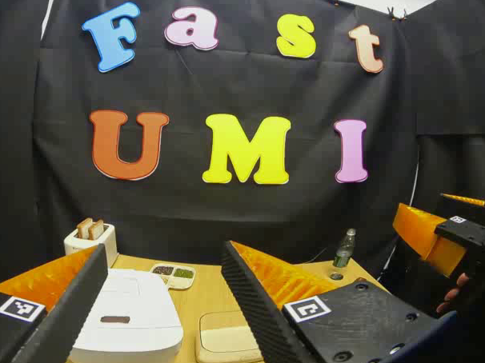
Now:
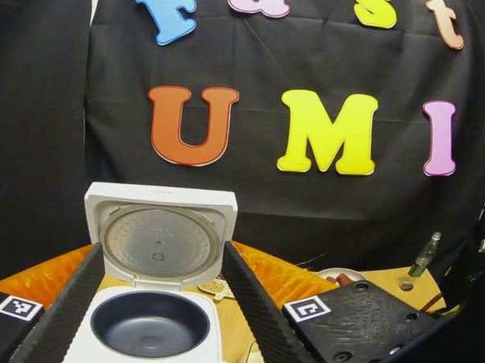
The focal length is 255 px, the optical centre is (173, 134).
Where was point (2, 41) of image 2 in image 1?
out of view
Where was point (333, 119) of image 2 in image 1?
[250, 138]
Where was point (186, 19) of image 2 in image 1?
[126, 49]
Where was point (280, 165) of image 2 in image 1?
[205, 178]
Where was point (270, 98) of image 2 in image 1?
[196, 121]
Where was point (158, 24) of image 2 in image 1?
[101, 52]
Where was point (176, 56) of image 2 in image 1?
[115, 82]
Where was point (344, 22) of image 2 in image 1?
[265, 54]
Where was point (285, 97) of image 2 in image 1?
[208, 120]
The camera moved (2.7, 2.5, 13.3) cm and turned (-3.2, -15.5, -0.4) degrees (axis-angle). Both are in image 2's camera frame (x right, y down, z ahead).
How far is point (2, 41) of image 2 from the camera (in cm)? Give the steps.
In image 1: out of view, so can't triangulate
Depth by eye ≈ 67.0 cm
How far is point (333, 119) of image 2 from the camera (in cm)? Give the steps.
In image 1: (250, 138)
Lens distortion: too large to triangulate
Depth by eye ≈ 70.4 cm
